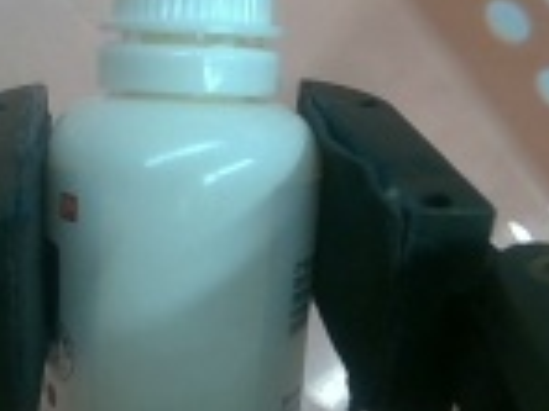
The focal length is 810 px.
**Question:** What's the depth to point column 179, row 342?
**Answer:** 93 millimeters from the camera.

**Question:** How far into the scene is the white dropper bottle at column 179, row 261, counting from the camera?
**Answer:** About 89 millimeters.

**Question:** Compute the depth of point column 513, row 220 in camera coordinates.
**Answer:** Looks like 170 millimeters.

**Question:** i need the depth for point column 291, row 168
**Answer:** Estimated at 95 millimeters.

